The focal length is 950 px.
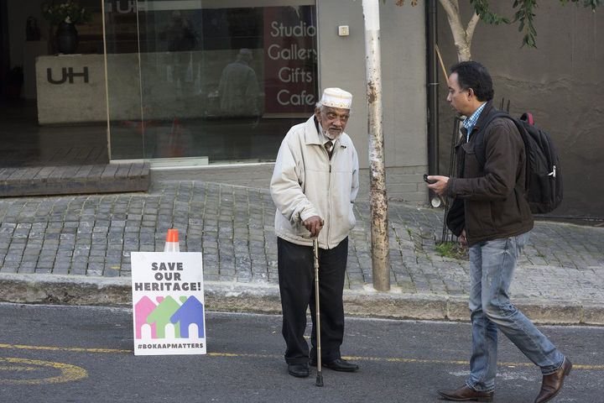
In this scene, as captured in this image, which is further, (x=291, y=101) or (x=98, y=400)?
(x=291, y=101)

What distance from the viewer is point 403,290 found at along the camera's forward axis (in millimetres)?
8195

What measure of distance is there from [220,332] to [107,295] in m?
1.23

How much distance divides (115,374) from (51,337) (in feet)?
3.43

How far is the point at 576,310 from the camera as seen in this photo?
7.90m

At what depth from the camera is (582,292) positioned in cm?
834

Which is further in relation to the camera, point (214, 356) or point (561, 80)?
point (561, 80)

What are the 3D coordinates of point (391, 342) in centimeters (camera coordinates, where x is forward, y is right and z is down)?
(720, 67, 106)

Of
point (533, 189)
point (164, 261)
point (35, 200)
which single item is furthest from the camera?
point (35, 200)

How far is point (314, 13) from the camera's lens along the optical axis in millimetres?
11461

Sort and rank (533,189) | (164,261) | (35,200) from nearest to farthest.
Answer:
(533,189)
(164,261)
(35,200)

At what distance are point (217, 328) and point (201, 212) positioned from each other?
2.75m

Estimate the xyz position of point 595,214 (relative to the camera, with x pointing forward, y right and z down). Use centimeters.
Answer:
(1170, 360, 16)

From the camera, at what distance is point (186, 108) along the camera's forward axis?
38.4 feet

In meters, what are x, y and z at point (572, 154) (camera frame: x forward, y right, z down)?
(11.60, 3.29, -0.58)

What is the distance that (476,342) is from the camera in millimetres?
5664

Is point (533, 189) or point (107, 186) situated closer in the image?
point (533, 189)

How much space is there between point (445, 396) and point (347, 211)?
130cm

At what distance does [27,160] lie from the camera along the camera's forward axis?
473 inches

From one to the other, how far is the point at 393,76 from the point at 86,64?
709 cm

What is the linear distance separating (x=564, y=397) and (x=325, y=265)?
169 cm

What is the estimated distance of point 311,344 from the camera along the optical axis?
6652mm

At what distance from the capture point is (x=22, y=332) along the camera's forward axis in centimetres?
703
